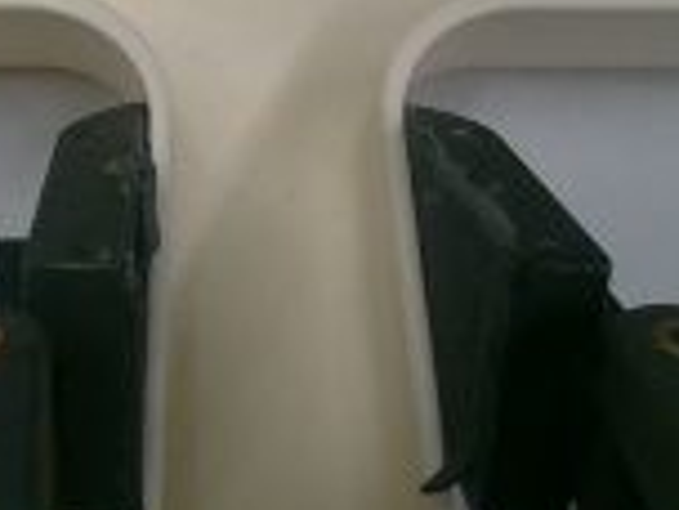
<question>Looking from the camera, how much further away is the spot at (422,82) than the spot at (42,301)? Tell me briefly.</question>
<answer>Roughly 4.2 cm farther from the camera.</answer>
<question>which is deeper the spot at (676,140) or the spot at (216,480)
Answer in a sentence.</question>
<answer>It's the spot at (676,140).</answer>
<question>Tell me how far it is between the spot at (118,51) and the spot at (288,284). Tell me briefly.</question>
<answer>~2.9 cm</answer>
